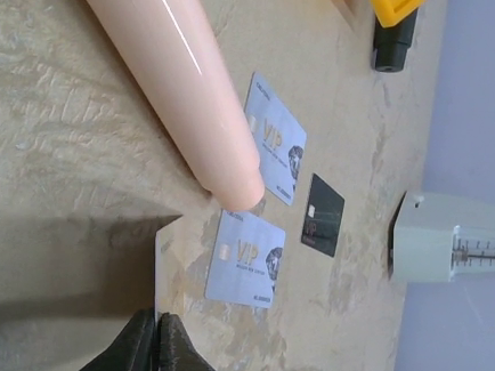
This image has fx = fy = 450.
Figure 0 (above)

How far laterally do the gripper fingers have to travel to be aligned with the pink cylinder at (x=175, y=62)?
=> 0.6cm to the right, approximately.
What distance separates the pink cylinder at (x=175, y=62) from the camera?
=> The camera is 15.1cm from the pink cylinder at (x=175, y=62).
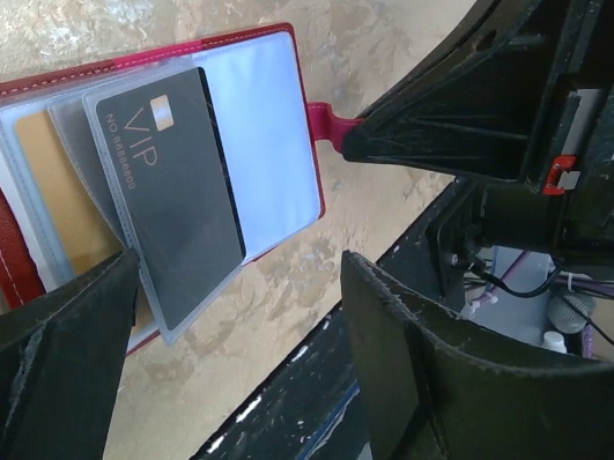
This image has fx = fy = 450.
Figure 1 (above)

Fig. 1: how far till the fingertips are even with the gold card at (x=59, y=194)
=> About 1.0cm along the axis.
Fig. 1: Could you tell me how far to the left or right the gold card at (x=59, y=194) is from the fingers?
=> 5.5cm to the left, more or less.
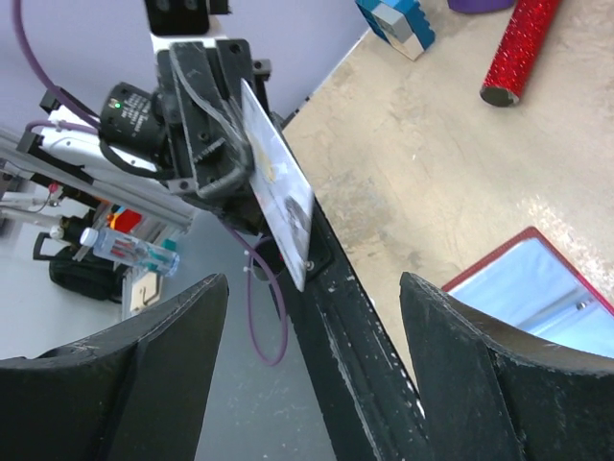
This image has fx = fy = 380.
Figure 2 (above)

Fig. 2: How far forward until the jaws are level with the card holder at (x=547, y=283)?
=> 8.4cm or so.
